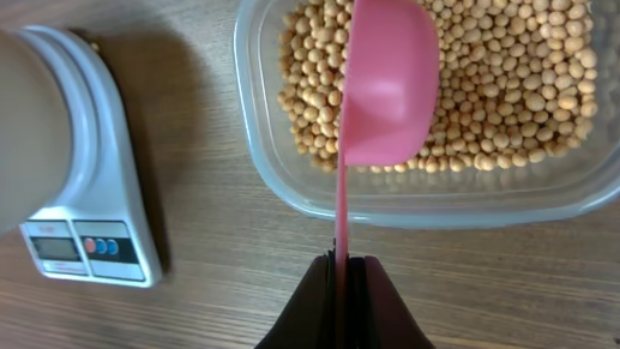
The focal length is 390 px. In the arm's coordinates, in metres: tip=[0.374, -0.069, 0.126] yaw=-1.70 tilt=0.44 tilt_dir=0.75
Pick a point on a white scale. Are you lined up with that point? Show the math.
White scale: pixel (85, 234)
Where the gripper would land: (413, 184)
Error right in the picture ≈ -0.282 m
Error up in the picture ≈ -0.085 m
Picture right, in the arm's axes = (cos(yaw), sin(yaw)) = (cos(-1.70), sin(-1.70)) = (-0.129, -0.992)
Picture up, in the arm's axes = (-sin(yaw), cos(yaw)) = (0.992, -0.129)
Move = error right × picture right + error up × picture up = -0.282 × (-0.129, -0.992) + (-0.085) × (0.992, -0.129) = (-0.048, 0.291) m
Target = tip + move = (0.374, -0.069) + (-0.048, 0.291) = (0.326, 0.222) m
Distance to move = √((-0.048)² + 0.291²) = 0.295 m
Lined up (within 0.02 m)? 0.295 ≥ 0.02, so no
